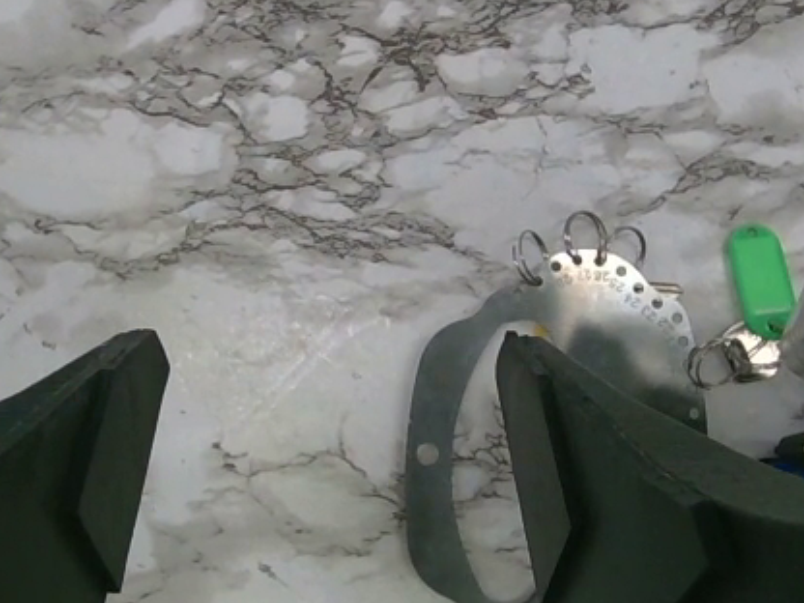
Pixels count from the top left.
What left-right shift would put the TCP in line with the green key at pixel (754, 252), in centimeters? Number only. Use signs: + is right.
16.9

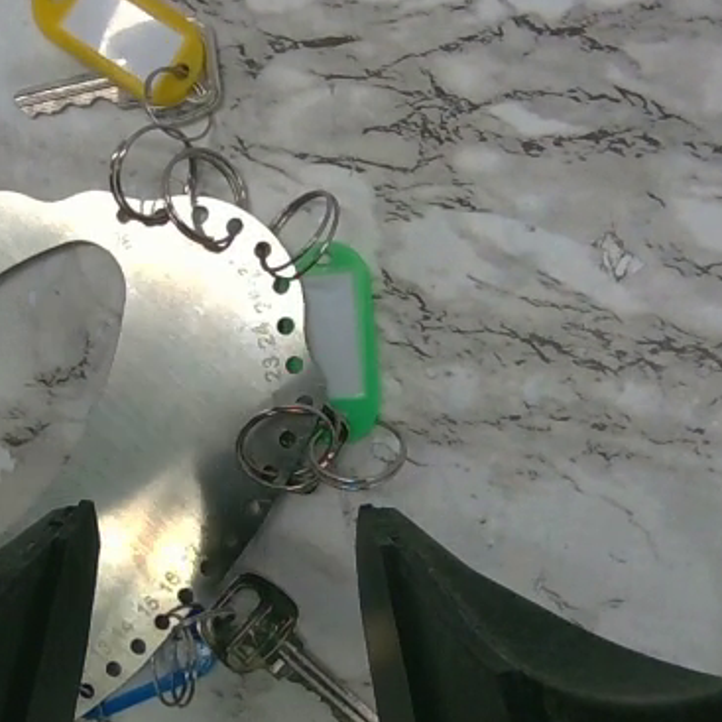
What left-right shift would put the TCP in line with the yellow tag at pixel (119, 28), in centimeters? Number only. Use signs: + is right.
-2.7

